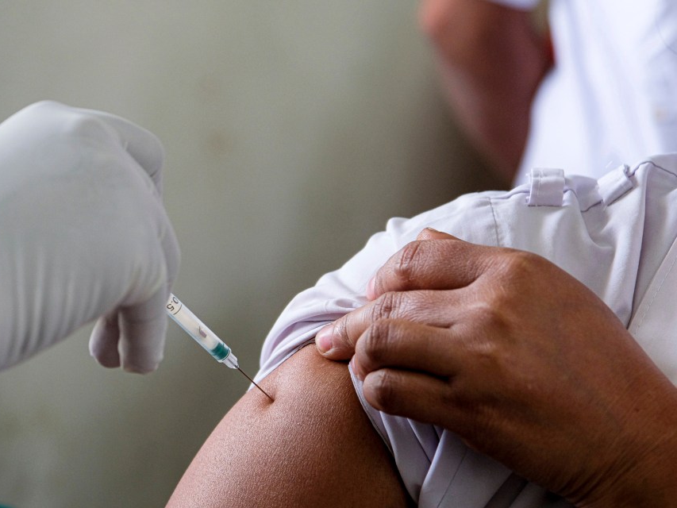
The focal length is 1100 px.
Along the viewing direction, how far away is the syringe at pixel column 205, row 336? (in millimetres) roughly 479 mm
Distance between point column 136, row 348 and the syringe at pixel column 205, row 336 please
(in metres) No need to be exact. roughly 0.06 m
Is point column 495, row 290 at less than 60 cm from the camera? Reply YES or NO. YES
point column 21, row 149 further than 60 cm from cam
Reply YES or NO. NO
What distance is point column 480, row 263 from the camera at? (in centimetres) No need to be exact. roughly 41 cm
